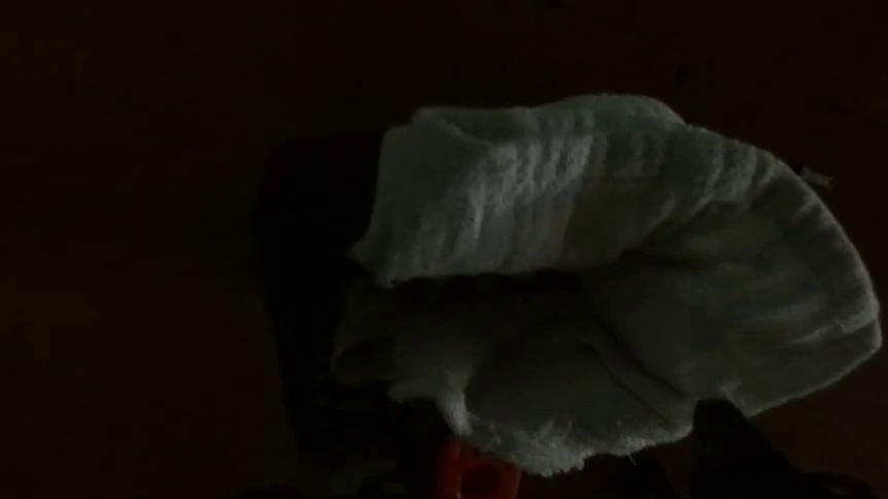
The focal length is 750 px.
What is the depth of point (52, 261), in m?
0.34
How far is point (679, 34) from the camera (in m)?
0.33
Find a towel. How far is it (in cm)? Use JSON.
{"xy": [594, 301], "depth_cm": 24.4}
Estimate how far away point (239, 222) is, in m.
0.34
